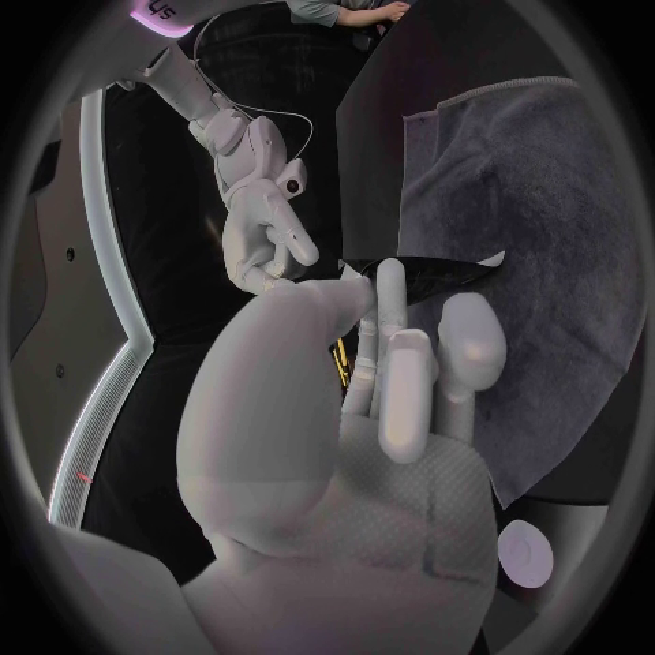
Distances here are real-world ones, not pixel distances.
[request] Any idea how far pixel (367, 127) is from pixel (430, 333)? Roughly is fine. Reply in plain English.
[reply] From pixel (367, 127) to pixel (430, 333) it is 361 mm.
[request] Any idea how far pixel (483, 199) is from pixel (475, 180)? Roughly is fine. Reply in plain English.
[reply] From pixel (483, 199) to pixel (475, 180) it is 18 mm.
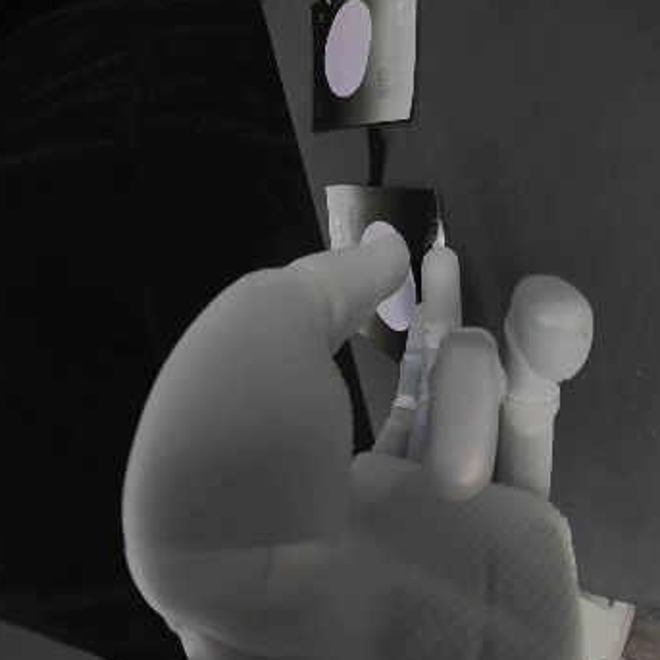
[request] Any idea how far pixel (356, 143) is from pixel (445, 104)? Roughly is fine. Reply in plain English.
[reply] From pixel (356, 143) to pixel (445, 104) it is 114 mm.
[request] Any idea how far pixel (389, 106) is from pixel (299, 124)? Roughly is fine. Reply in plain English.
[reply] From pixel (389, 106) to pixel (299, 124) it is 219 mm.
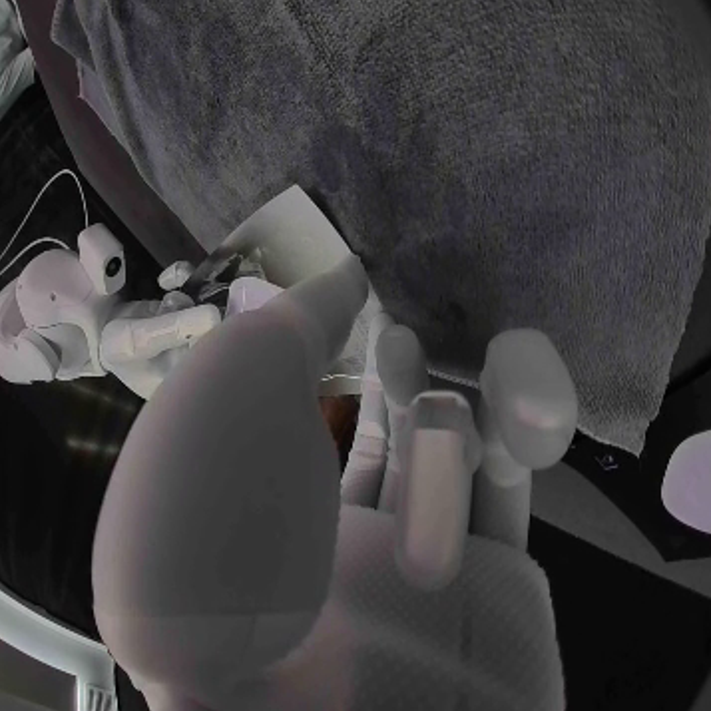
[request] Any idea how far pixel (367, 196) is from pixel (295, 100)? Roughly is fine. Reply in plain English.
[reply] From pixel (367, 196) to pixel (295, 100) it is 38 mm.
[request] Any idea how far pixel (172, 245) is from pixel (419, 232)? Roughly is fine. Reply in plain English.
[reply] From pixel (172, 245) to pixel (419, 232) it is 367 mm.
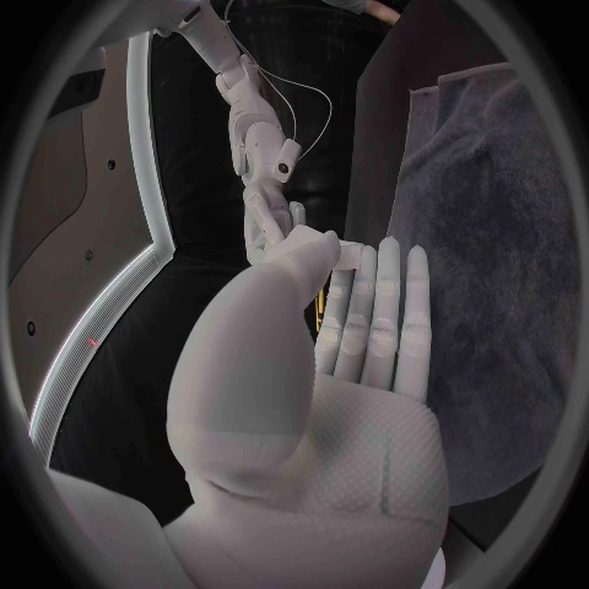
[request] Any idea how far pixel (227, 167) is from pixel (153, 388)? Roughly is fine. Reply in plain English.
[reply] From pixel (227, 167) to pixel (153, 388) it is 1263 mm.
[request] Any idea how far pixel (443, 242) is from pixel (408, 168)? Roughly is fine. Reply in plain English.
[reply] From pixel (443, 242) to pixel (408, 168) it is 115 mm.
